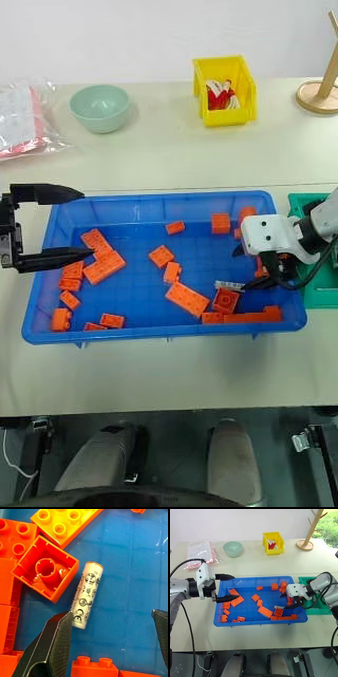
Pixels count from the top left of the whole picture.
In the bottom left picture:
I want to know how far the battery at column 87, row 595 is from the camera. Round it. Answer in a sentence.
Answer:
Seen from the camera, the battery at column 87, row 595 lies at a depth of 4 inches.
